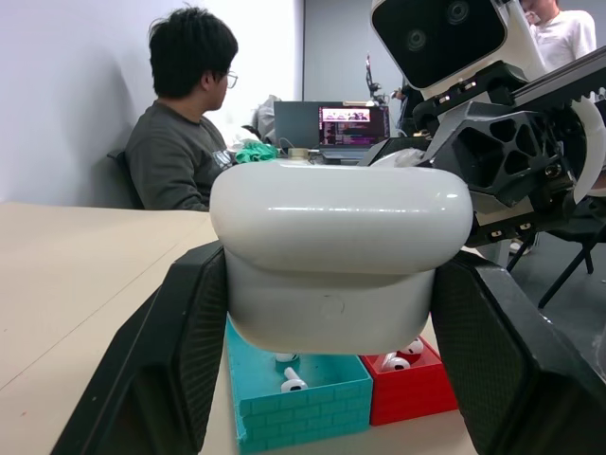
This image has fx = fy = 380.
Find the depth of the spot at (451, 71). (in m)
0.155 metres.
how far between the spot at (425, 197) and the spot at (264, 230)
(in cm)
3.3 centimetres.
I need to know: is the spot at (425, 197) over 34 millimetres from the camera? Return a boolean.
True
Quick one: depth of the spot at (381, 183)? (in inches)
3.1 inches.
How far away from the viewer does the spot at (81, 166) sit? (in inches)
34.7 inches.
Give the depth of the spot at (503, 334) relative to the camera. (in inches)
2.5 inches.
